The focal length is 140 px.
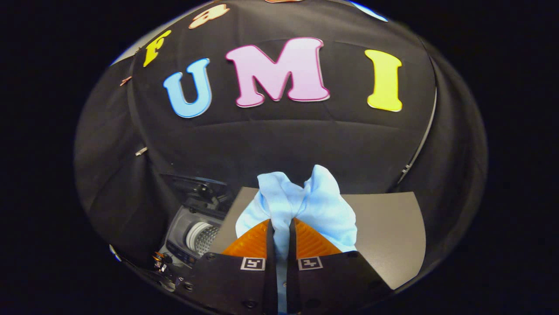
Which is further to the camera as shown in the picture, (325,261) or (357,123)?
(357,123)

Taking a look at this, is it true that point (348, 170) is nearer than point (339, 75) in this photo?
No

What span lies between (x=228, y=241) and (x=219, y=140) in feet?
1.923

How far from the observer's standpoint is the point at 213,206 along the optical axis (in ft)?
1.369

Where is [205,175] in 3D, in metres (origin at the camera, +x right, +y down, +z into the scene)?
(-0.527, 0.097, 0.880)

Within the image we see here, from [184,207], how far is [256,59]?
0.795 metres

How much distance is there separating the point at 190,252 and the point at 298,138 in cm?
77.5

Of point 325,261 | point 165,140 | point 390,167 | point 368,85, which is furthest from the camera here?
point 165,140

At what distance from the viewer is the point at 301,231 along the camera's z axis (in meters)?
0.111

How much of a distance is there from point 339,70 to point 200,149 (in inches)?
32.22

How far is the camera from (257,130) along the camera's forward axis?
59.5cm

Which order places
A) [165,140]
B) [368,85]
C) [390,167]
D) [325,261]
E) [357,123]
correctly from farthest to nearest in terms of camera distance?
[165,140] → [390,167] → [357,123] → [368,85] → [325,261]

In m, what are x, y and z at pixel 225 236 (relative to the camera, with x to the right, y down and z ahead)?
(-0.104, 0.151, 0.212)

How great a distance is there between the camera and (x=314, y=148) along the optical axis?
2.009 feet

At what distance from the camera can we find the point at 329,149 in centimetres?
60.2

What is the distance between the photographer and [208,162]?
79.2cm

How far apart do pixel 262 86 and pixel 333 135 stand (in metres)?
0.358

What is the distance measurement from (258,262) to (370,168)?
0.729 metres

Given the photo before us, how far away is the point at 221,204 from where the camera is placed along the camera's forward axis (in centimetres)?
42.6

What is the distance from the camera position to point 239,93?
491 millimetres

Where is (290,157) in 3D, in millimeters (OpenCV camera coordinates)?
(34, -30, 665)

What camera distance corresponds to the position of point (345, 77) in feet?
1.280

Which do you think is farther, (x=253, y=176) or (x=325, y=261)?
(x=253, y=176)
